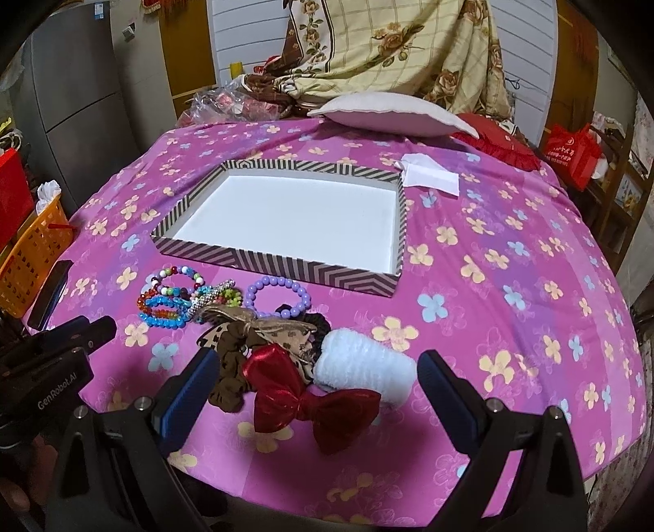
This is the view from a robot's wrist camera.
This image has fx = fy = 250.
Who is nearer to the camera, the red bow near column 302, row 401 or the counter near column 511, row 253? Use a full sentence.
Comparing the red bow near column 302, row 401 with the counter near column 511, row 253, the nearer to the camera is the red bow.
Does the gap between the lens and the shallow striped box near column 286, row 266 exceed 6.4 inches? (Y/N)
Y.
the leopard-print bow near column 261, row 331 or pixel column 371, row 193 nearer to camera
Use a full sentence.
Between pixel column 371, row 193 and the leopard-print bow near column 261, row 331, the nearer to the camera turns out to be the leopard-print bow near column 261, row 331.
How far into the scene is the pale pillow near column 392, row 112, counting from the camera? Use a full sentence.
The z-distance from the camera to the pale pillow near column 392, row 112 is 18.6 inches.
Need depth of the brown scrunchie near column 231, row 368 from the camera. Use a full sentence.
Relative to the camera, the brown scrunchie near column 231, row 368 sits at a depth of 7.6 inches.
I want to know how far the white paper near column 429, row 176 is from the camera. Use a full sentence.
The white paper near column 429, row 176 sits 15.9 inches from the camera.
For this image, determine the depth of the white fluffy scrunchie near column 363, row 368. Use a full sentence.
From the lens, the white fluffy scrunchie near column 363, row 368 is about 6.9 inches away.
